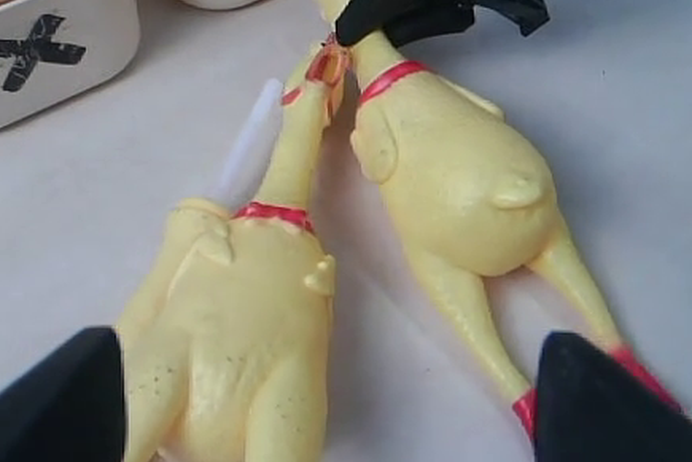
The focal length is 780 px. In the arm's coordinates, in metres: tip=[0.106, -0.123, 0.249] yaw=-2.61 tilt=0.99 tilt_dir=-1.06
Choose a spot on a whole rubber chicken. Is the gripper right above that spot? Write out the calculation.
Whole rubber chicken: pixel (466, 187)
Spot straight below the gripper: below the picture
Gap right in the picture ≈ 0.075 m
Gap up in the picture ≈ 0.181 m
Picture right, in the arm's axes = (cos(yaw), sin(yaw)) = (cos(-2.61), sin(-2.61)) = (-0.862, -0.507)
Picture up, in the arm's axes = (-sin(yaw), cos(yaw)) = (0.507, -0.862)
Move = gap right · picture right + gap up · picture up = 0.075 · (-0.862, -0.507) + 0.181 · (0.507, -0.862) = (0.027, -0.194) m
New position = tip + move = (0.106, -0.123) + (0.027, -0.194) = (0.133, -0.317) m
Length of the move = √(0.027² + (-0.194)²) = 0.196 m
Lined up (within 0.02 m)? 0.196 ≥ 0.02, so no
